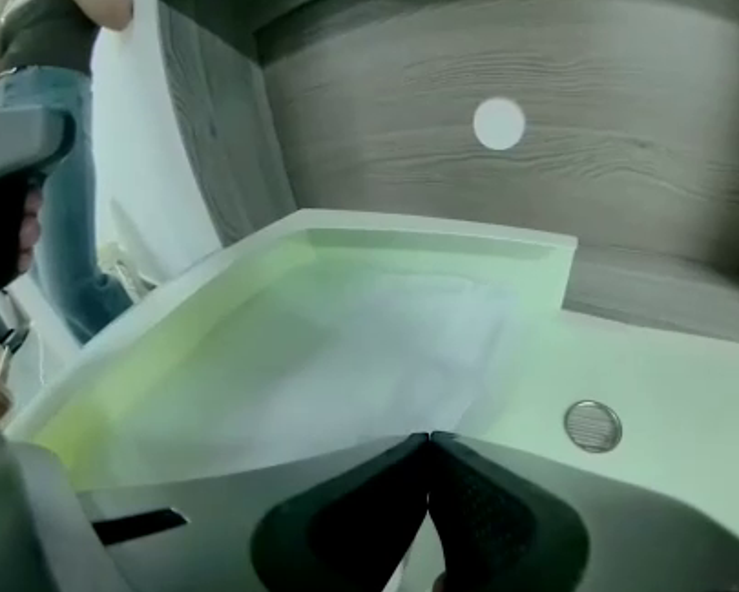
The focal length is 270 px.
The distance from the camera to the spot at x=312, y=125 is 13 inches.
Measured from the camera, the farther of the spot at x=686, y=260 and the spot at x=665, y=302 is the spot at x=686, y=260.
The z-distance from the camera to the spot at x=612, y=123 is 6 inches.
